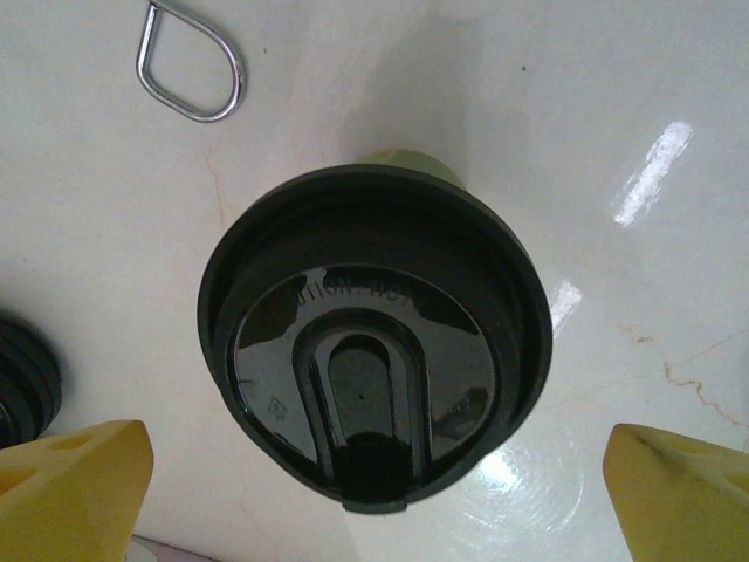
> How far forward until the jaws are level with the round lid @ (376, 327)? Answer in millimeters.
12 mm
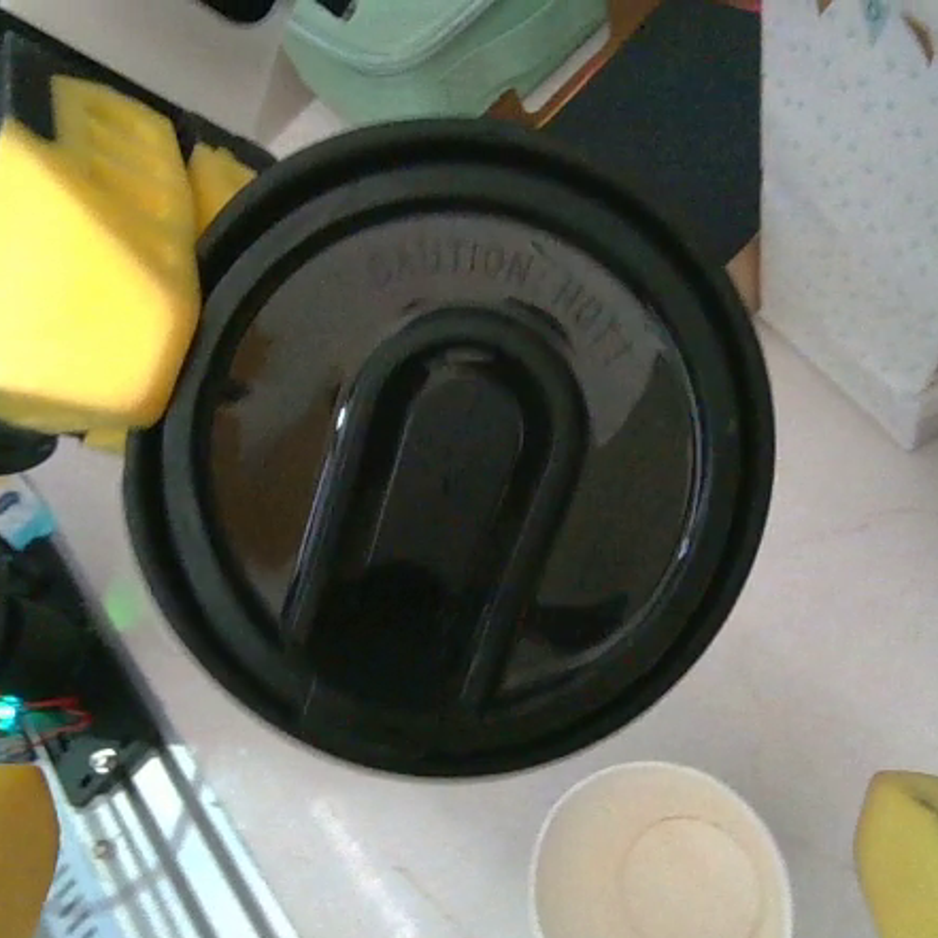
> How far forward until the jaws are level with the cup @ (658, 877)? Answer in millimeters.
196 mm
